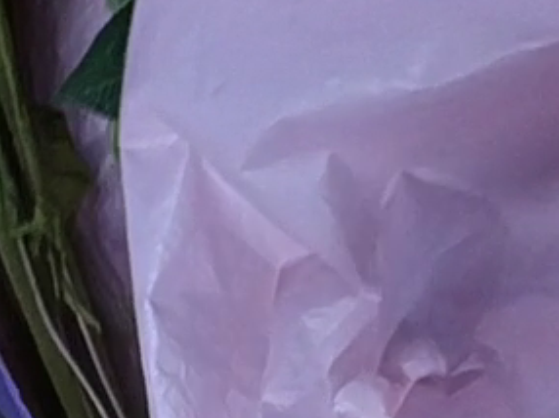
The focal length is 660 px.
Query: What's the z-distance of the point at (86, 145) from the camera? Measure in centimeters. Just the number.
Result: 21.8
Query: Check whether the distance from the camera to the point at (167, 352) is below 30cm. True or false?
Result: true
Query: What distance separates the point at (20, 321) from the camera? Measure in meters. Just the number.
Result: 0.202
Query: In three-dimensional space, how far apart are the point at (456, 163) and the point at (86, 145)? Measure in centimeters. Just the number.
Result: 14.0
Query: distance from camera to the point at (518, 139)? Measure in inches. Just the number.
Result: 4.4
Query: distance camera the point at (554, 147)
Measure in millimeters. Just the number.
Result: 111
